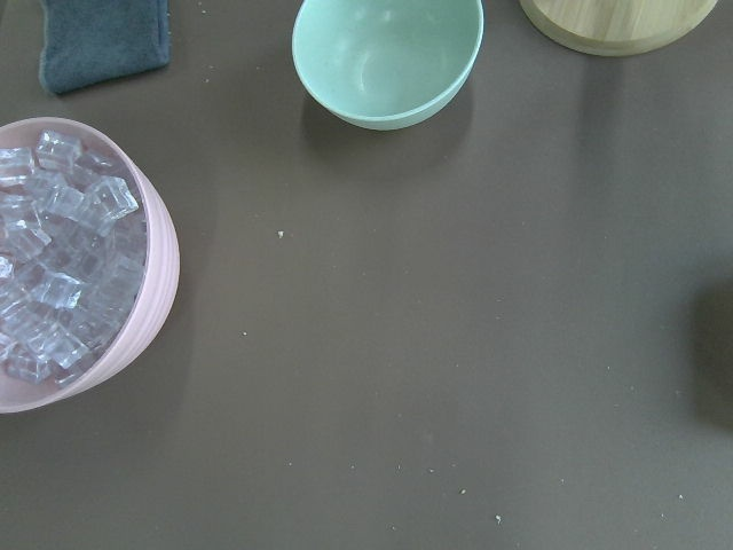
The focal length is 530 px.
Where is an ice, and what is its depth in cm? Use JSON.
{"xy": [57, 149], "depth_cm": 37.3}
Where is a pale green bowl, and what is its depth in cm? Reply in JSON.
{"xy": [383, 62], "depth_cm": 41.6}
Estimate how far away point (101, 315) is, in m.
0.368
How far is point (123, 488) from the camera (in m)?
0.406
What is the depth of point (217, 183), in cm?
43.8
